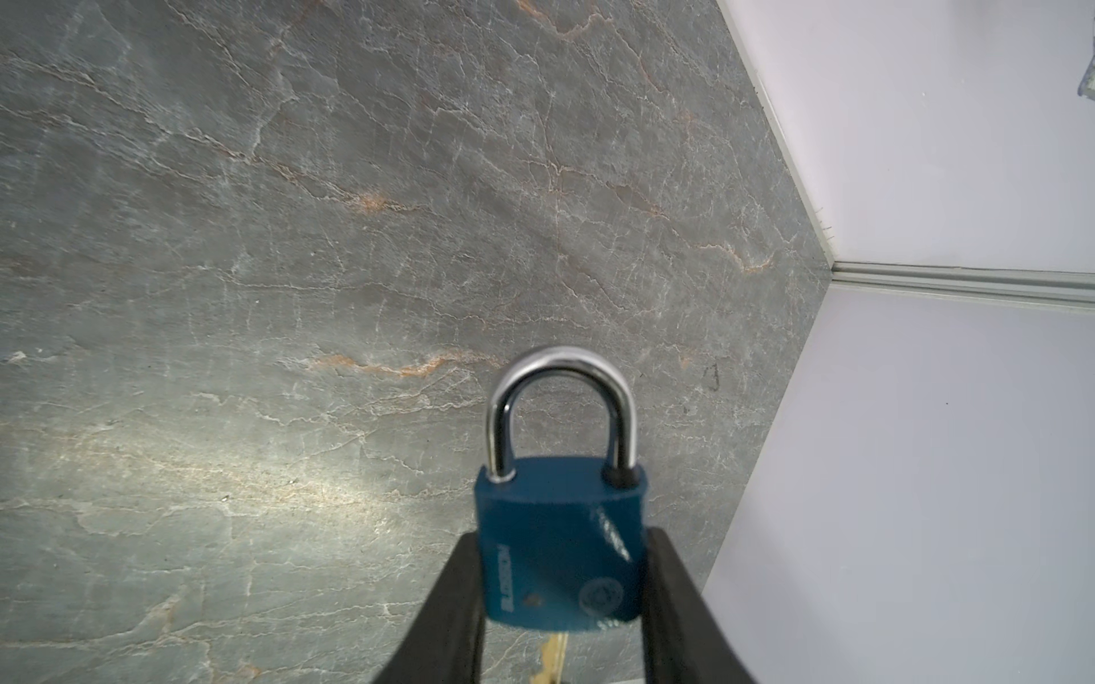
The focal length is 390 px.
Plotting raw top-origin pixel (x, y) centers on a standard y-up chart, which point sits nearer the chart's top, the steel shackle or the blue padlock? the blue padlock
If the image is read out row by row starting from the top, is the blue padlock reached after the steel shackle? yes
